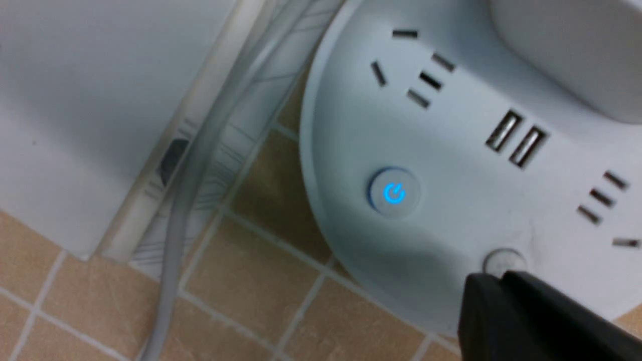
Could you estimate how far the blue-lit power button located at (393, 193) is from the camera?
14.2 centimetres
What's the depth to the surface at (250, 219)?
18.0 centimetres
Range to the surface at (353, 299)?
18.0 centimetres
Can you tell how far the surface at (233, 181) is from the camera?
17.8 centimetres
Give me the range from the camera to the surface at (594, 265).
14.2 centimetres
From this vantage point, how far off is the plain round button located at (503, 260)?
14.2 centimetres
